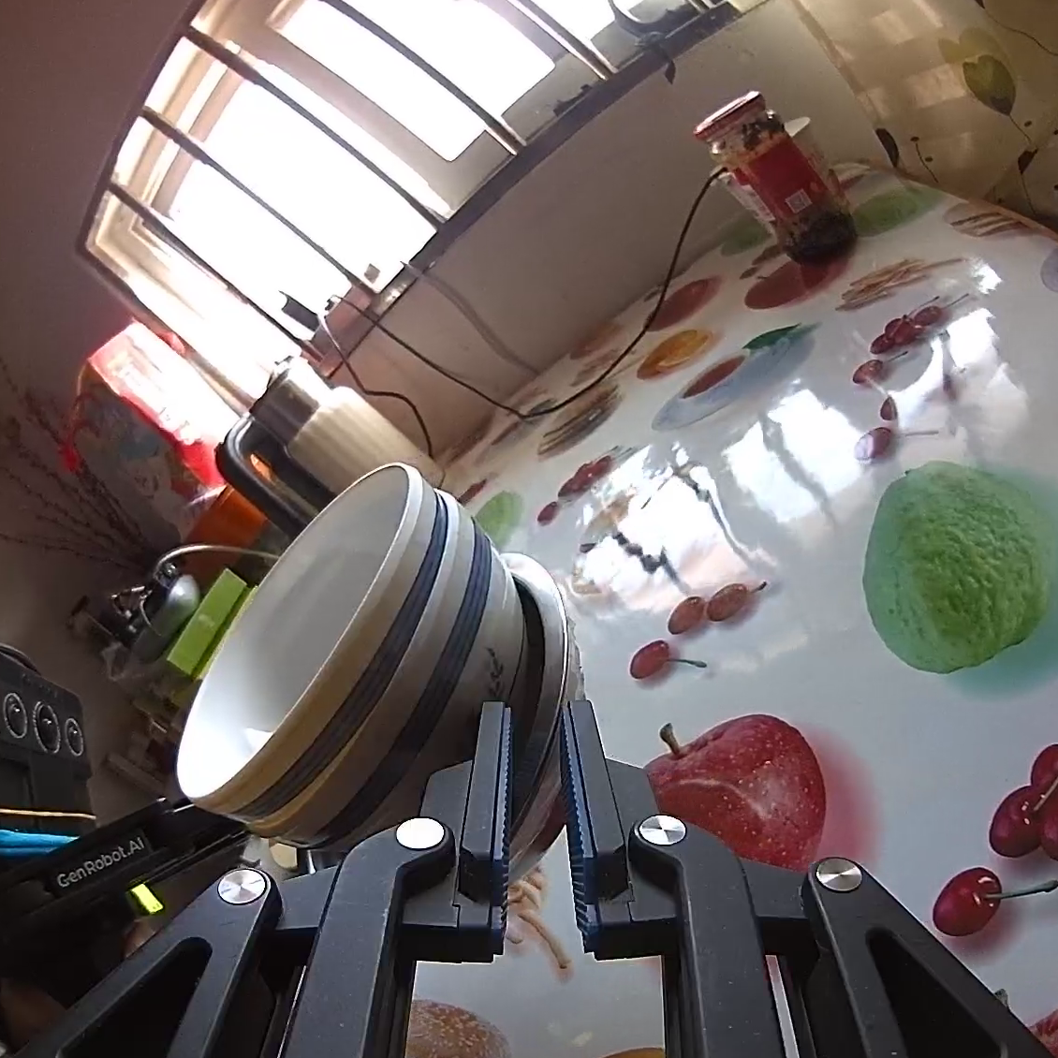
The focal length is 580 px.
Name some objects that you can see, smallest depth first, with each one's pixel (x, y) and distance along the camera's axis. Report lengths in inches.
1. glass jar with red label: [769, 172]; 12.2 in
2. green box: [187, 654]; 24.9 in

